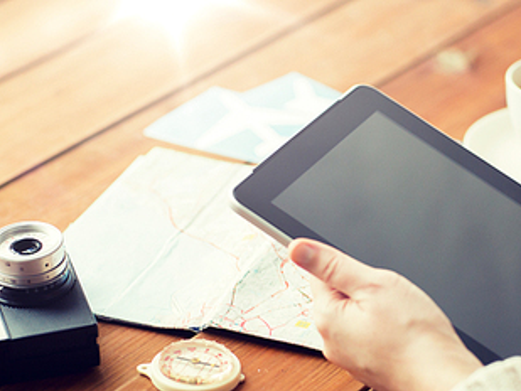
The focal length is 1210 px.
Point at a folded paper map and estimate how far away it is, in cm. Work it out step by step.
Location: (186, 253)
Endpoints: (88, 209), (321, 341)
Apparent size = √((321 - 88)² + (341 - 209)²) = 268 px
Real size ≈ 15.7 cm
Depth = focal length · real size / apparent size = 1210 · 15.7 / 268 = 70.9 cm
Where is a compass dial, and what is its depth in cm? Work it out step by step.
Location: (194, 369)
Endpoints: (139, 369), (240, 369)
Apparent size = 240 - 139 = 101 px
Real size ≈ 5.3 cm
Depth = focal length · real size / apparent size = 1210 · 5.3 / 101 = 63.5 cm
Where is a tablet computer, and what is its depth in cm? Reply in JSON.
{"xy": [452, 241], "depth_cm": 65.9}
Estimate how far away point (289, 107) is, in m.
0.856
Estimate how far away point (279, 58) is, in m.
0.916
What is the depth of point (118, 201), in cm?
75.2
